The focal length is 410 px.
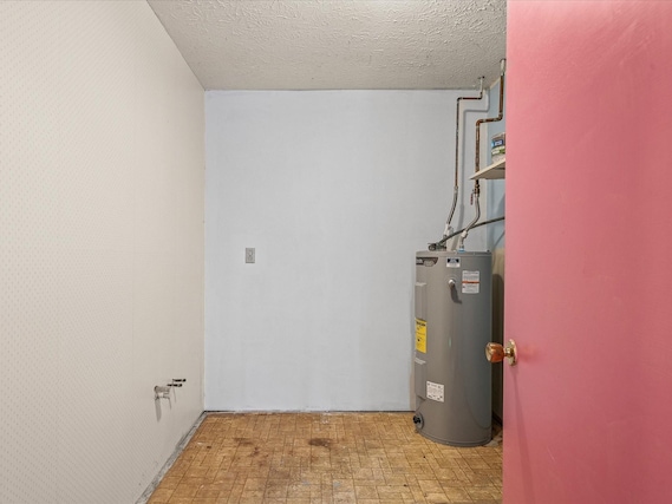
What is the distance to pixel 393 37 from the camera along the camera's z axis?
7.13 feet

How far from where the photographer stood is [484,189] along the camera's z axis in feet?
9.42

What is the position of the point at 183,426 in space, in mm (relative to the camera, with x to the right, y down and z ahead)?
(-891, 1021, 2349)

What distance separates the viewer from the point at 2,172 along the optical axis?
3.21ft

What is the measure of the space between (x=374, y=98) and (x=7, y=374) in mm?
2537

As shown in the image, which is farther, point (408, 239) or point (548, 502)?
point (408, 239)

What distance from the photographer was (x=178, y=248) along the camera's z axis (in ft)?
7.45

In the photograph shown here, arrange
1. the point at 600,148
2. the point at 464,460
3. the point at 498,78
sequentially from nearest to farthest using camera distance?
1. the point at 600,148
2. the point at 464,460
3. the point at 498,78

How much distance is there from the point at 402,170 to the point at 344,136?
0.46 metres

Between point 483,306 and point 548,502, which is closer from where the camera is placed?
point 548,502

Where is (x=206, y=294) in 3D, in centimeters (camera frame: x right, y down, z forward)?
(-90, 29, 279)

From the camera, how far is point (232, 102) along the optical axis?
110 inches

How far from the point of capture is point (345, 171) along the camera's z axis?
2.82 m

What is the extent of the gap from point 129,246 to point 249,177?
127 centimetres

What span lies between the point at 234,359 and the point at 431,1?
94.3 inches

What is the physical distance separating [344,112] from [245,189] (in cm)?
87

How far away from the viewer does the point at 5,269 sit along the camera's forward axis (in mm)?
985

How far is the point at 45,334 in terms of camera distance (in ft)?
3.70

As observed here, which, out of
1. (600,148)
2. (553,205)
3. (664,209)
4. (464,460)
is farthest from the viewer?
(464,460)

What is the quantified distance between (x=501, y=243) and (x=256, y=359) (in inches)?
71.0

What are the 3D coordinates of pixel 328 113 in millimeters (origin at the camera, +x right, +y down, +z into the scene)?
(-52, -956, 2820)

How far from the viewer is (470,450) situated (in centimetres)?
231
